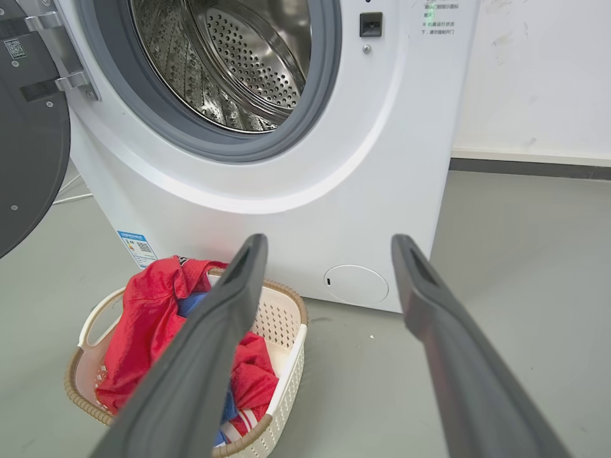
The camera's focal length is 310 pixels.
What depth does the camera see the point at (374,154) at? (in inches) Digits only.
14.8
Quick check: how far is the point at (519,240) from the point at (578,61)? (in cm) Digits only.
46.0
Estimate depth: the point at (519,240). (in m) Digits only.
0.709
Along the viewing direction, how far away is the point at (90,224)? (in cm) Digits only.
96.5
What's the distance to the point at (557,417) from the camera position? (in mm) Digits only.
430
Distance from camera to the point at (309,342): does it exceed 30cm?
yep
